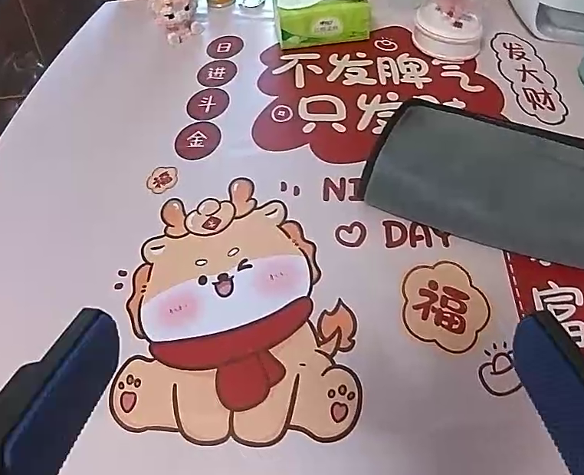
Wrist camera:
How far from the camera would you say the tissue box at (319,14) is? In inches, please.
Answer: 23.7 in
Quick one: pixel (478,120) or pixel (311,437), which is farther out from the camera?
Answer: Pixel (478,120)
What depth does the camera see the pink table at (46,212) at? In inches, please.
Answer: 19.4 in
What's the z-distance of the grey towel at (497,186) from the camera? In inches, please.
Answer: 18.2 in
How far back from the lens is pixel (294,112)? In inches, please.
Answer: 22.1 in
